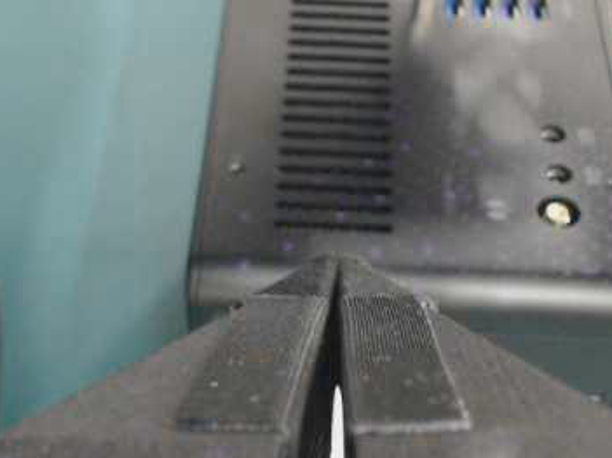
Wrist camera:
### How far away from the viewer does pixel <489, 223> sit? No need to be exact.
Maybe 11 inches.

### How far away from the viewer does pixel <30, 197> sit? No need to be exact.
Maybe 21 inches.

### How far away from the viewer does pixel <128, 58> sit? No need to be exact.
Maybe 24 inches.

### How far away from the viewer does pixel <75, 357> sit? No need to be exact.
Maybe 19 inches.

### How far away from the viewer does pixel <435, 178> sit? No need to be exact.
Maybe 11 inches.

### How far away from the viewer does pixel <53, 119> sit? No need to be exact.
Maybe 23 inches.

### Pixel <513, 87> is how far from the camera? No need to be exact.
Somewhere near 12 inches.

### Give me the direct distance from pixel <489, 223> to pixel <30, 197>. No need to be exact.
Around 13 inches, point to point.

